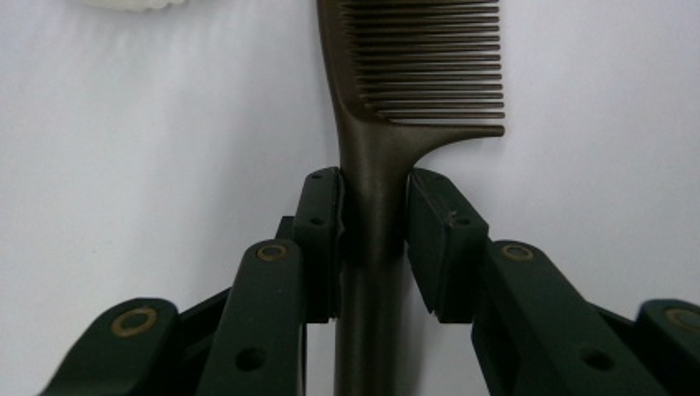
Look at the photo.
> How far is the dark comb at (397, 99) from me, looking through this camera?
The dark comb at (397, 99) sits about 9 centimeters away.
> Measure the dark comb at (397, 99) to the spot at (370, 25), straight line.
Approximately 2 centimeters.
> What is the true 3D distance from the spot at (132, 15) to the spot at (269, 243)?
Somewhere around 10 centimeters.
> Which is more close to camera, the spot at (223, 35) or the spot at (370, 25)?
The spot at (370, 25) is the nearer one.
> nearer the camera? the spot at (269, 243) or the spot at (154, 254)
Should be the spot at (269, 243).
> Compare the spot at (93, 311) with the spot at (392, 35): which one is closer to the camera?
The spot at (392, 35).
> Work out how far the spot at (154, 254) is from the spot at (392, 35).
roughly 10 centimeters
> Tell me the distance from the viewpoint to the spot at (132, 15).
Maybe 12 centimeters.
